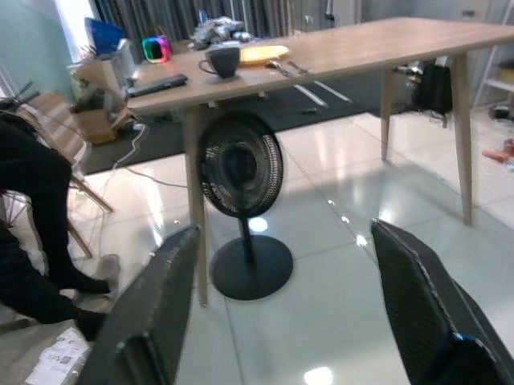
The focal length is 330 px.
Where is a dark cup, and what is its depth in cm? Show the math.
Location: (223, 61)
Opposite edges: (219, 47), (219, 75)
Size in the image = 75 - 47 = 28 px
Actual size ≈ 6.7 cm
Depth = focal length × actual size / size in the image = 330 × 6.7 / 28 = 79.0 cm
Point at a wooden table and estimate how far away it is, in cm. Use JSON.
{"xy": [337, 56], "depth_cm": 92.8}
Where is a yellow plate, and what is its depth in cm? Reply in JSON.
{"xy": [264, 54], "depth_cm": 97.4}
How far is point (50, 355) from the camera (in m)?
0.609
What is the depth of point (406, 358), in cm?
8.4
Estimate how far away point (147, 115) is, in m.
0.763
